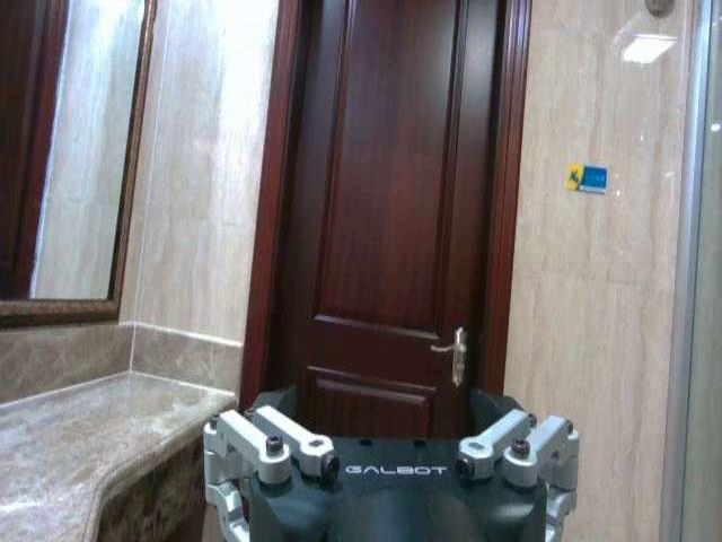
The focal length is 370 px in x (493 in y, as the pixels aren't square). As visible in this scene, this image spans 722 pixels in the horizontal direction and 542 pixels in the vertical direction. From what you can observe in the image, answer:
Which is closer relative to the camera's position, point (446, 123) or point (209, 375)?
point (209, 375)

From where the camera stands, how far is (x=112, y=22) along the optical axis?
110.7 centimetres

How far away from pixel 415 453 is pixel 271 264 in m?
1.063

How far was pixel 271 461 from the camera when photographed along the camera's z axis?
0.124 m

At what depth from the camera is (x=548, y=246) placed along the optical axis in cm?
111.9

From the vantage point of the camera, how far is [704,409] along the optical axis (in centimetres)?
100.5

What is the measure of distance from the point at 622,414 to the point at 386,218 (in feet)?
2.743

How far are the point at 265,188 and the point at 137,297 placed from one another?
0.488m

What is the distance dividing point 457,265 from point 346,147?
483 millimetres

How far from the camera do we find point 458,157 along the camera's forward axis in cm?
124.7

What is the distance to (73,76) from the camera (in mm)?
1071

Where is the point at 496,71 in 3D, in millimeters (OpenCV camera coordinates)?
(444, -516, 1230)

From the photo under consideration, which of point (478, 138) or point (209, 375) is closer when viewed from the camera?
point (209, 375)

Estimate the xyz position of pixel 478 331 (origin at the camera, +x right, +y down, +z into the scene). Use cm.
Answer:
(35.9, 12.8, 115.8)

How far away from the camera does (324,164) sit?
1.269 metres

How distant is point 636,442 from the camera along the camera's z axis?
106.4 cm

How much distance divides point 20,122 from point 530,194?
132.1cm

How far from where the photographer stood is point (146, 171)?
3.925 feet

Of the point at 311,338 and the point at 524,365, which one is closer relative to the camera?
the point at 524,365

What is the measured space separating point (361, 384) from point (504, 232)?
1.893 feet

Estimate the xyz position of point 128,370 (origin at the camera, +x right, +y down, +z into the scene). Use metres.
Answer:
(-0.730, 0.216, 1.133)
